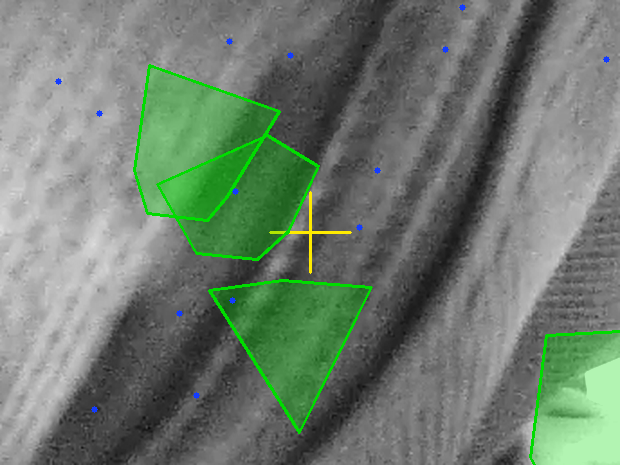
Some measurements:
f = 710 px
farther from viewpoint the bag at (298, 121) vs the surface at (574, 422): The surface at (574, 422)
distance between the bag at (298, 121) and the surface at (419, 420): 3 centimetres
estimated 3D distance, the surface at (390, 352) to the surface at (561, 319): 2 centimetres
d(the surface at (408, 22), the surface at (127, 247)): 2 centimetres
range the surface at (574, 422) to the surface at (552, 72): 5 centimetres
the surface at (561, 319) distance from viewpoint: 6 centimetres
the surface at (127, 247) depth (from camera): 5 centimetres
